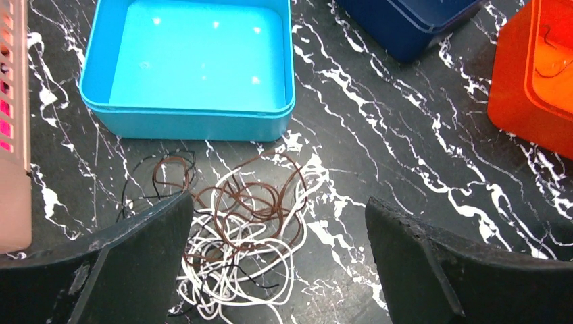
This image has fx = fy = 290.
How far apart are pixel column 466, row 138 and pixel column 494, row 100 in real space, point to point?
[A] 18 mm
[B] 34 mm
[C] 9 mm
[D] 65 mm
Answer: D
How far apart are pixel column 123, row 262 and pixel column 340, row 170 in real space, point to point?
[A] 447 mm
[B] 249 mm
[C] 139 mm
Answer: B
How far apart are pixel column 467, row 255 and pixel column 255, row 234 in real space, point to point?
[A] 217 mm
[B] 130 mm
Answer: A
